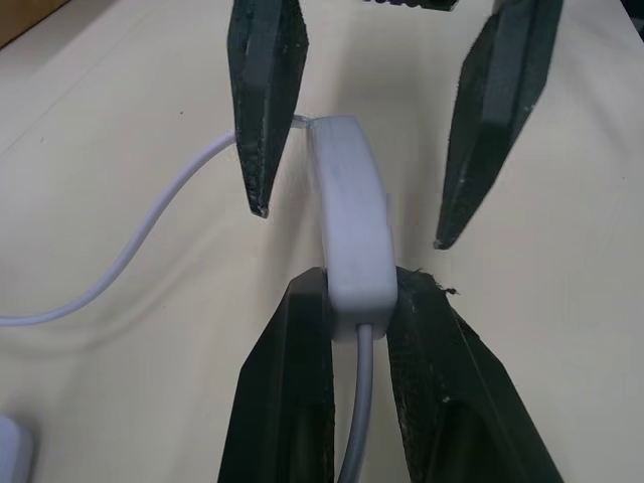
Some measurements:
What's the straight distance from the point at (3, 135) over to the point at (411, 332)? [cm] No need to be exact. about 33 cm
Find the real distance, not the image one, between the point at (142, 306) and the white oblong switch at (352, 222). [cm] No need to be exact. about 12 cm
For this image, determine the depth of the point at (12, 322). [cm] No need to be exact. about 17 cm
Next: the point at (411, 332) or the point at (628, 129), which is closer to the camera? the point at (411, 332)
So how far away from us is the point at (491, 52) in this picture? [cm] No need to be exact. about 8 cm
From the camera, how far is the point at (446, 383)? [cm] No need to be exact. about 6 cm
